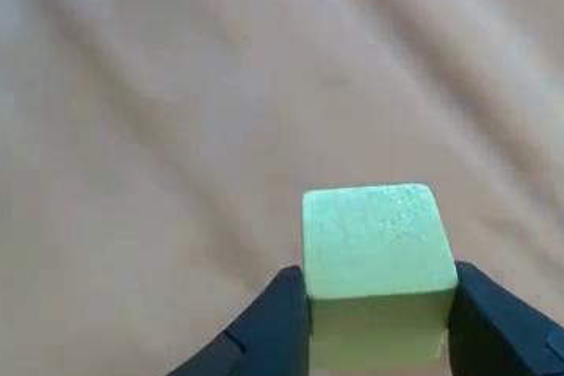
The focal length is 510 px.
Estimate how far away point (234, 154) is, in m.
0.17
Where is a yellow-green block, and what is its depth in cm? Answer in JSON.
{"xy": [379, 246], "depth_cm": 10.3}
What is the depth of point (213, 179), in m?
0.17
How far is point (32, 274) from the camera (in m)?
0.16
